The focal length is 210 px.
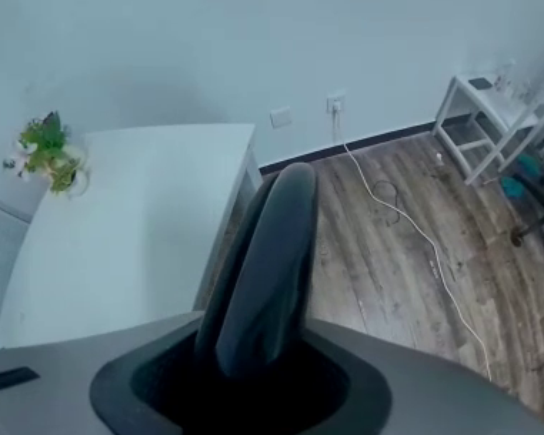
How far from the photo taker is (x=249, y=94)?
2.513 ft

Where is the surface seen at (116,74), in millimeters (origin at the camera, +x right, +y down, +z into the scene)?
(-512, -478, 521)

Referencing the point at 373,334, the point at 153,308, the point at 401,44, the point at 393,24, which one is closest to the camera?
the point at 153,308

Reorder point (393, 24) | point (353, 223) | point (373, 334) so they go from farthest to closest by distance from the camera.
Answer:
point (353, 223) > point (373, 334) > point (393, 24)

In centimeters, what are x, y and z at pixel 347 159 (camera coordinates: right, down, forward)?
(45.3, -34.2, 122.6)

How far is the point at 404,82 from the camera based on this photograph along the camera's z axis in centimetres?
84.7

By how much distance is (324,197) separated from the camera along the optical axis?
1.153 meters

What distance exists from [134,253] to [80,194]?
268 mm

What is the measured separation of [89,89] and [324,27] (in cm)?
85.0

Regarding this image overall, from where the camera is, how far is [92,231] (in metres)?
0.348

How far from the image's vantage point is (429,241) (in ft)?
3.228

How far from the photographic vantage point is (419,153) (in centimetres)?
117.2

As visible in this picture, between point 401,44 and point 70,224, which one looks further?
point 401,44

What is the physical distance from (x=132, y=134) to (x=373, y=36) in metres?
0.898

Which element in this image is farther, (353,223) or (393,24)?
(353,223)

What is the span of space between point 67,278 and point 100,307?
12.7cm

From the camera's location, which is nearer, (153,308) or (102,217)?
(153,308)

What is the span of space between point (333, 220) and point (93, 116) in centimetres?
118.4

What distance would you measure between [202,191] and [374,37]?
2.843ft

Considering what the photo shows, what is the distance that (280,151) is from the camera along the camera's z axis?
112.7 cm

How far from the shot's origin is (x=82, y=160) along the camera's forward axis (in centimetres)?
42.4

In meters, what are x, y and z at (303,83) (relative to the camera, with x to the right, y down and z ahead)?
(0.136, -0.536, 0.775)

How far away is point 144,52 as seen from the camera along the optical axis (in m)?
0.496
